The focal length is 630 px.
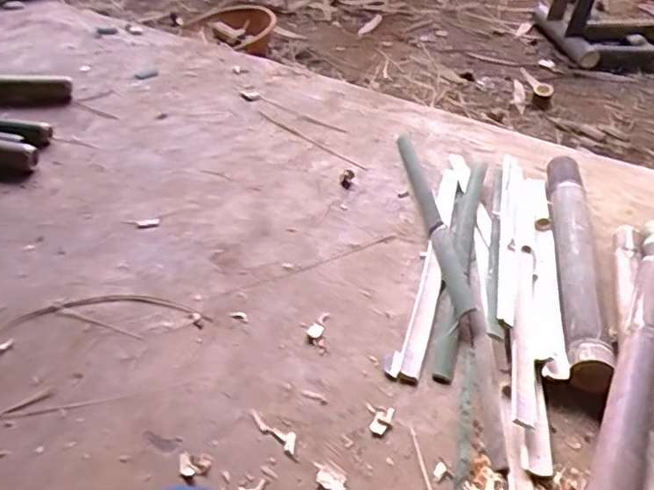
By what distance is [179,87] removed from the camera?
1.554 meters

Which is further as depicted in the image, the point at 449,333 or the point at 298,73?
the point at 298,73

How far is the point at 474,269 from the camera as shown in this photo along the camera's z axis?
3.901 feet

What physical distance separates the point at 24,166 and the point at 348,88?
87.2cm

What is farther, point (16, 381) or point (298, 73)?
point (298, 73)

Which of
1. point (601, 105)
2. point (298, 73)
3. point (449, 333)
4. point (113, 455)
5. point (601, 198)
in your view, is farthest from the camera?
point (601, 105)

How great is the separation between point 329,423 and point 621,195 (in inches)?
37.35

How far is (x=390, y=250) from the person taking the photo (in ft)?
4.046

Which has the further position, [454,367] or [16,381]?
[454,367]

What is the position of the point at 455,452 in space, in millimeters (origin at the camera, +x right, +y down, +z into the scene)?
(183, 297, 907)

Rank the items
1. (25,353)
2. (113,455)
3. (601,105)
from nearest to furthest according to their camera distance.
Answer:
(113,455)
(25,353)
(601,105)

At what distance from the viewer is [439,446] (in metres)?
0.917

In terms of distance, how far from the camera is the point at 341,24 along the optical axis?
2524 mm

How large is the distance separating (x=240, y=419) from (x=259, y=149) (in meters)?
0.690

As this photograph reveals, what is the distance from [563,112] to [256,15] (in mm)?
1115

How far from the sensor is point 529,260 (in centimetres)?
118.7

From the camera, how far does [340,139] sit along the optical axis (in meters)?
1.544

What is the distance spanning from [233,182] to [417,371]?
1.868ft

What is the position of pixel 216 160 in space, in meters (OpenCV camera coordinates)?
(-0.247, -0.189, 1.398)

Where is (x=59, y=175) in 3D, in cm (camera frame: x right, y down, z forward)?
(-53.8, -14.0, 124.4)

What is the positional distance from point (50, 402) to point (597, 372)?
81.9 cm

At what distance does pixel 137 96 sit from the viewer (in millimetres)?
1551

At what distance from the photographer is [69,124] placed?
137.7 centimetres
